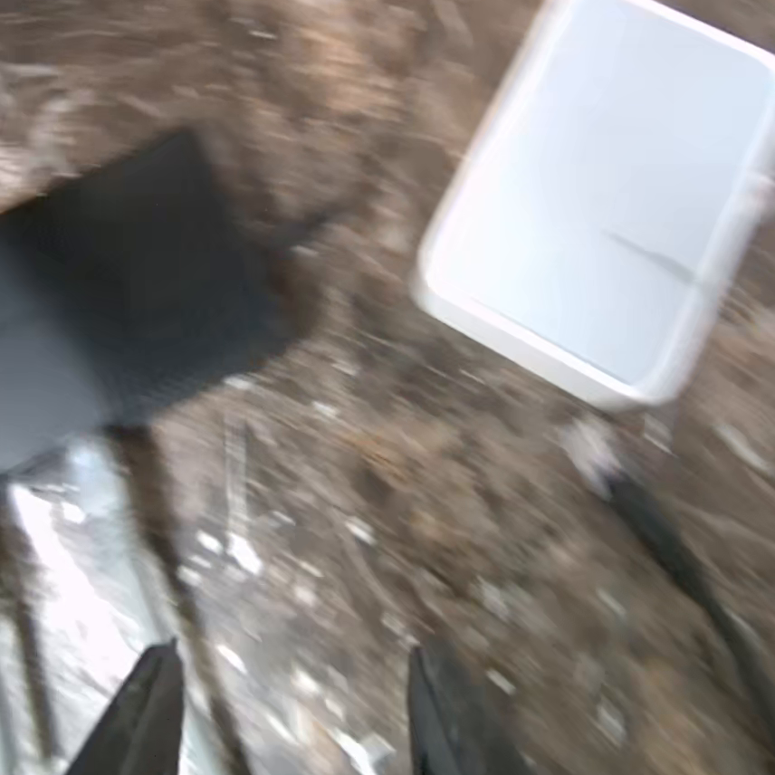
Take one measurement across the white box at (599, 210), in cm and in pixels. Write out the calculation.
Physical span ~ 10.7 cm
Opposite edges: (528, 367), (687, 16)
Span in pixels = sqrt((687 - 528)**2 + (367 - 16)**2) = 385 px
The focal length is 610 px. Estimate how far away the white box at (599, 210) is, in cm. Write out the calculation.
Distance from the camera = focal length * physical span / span in pixels = 610 * 10.7 / 385 = 17.0 cm
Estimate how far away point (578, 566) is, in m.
0.169
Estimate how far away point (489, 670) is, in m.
0.165
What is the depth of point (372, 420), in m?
0.181
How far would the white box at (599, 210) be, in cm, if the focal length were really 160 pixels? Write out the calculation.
Distance from the camera = focal length * physical span / span in pixels = 160 * 10.7 / 385 = 4.4 cm
